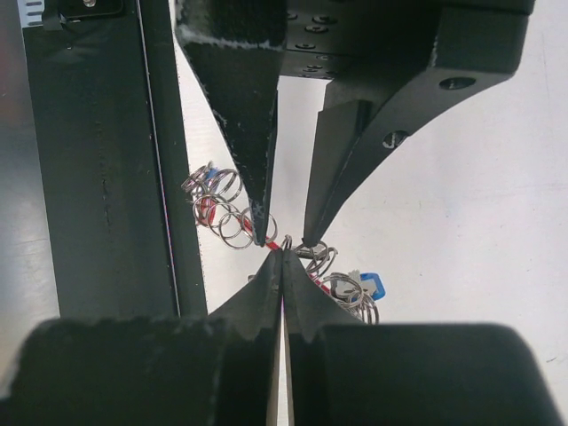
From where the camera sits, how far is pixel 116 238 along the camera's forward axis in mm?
392

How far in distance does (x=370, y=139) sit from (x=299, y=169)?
292 millimetres

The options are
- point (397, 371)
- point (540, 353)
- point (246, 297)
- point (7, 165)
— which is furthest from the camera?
point (540, 353)

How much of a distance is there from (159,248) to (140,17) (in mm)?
266

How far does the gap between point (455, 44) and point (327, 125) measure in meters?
0.074

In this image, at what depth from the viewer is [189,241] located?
0.401 m

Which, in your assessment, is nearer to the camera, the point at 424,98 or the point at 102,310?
the point at 424,98

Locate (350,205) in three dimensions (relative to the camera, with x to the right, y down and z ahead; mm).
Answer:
(77, -15, 411)

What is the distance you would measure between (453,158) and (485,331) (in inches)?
17.09

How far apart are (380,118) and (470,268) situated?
0.382m

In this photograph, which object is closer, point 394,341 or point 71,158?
point 394,341

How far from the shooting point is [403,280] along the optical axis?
0.416 metres

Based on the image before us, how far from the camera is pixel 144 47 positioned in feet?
1.285

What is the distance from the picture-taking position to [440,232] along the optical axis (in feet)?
1.369

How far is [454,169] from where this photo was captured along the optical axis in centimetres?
41.7

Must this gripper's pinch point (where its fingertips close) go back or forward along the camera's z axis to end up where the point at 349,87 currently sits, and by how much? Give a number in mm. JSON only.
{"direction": "back", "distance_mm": 21}

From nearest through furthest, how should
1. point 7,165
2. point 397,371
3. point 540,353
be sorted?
point 397,371 < point 7,165 < point 540,353

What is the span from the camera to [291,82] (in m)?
0.405

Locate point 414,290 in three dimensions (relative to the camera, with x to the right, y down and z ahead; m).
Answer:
(0.156, 0.088, 0.417)

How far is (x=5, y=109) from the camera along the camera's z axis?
0.384m

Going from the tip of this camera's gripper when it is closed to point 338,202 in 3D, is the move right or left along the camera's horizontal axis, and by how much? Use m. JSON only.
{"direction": "right", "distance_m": 0.024}

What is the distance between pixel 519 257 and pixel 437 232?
0.110m

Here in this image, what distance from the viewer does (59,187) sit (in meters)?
0.388

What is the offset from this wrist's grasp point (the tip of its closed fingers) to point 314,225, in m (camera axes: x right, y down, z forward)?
(0.015, -0.014, 0.011)

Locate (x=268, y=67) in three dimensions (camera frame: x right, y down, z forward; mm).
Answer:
(-4, -36, 81)

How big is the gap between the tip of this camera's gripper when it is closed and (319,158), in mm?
48

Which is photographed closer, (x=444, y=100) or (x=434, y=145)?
(x=444, y=100)
